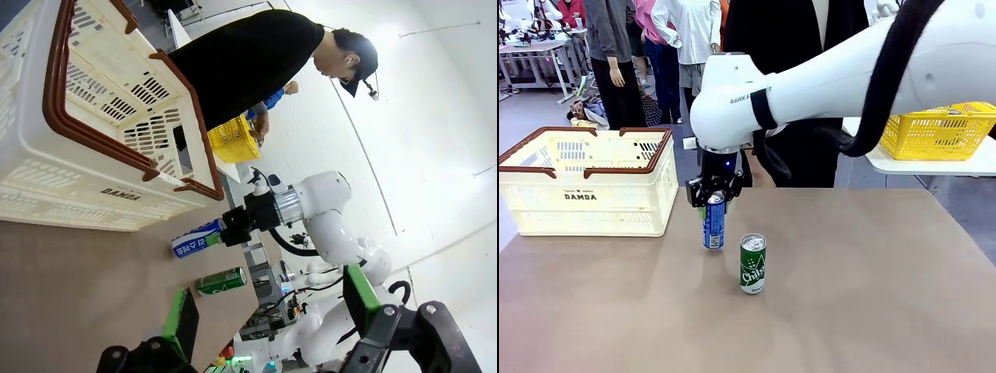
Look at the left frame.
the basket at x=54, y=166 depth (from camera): 0.19 m
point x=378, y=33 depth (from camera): 4.44 m
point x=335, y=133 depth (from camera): 4.78 m
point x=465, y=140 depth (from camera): 3.85 m
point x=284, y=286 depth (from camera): 2.81 m
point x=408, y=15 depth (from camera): 4.21 m
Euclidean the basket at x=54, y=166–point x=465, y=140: 5.43 m
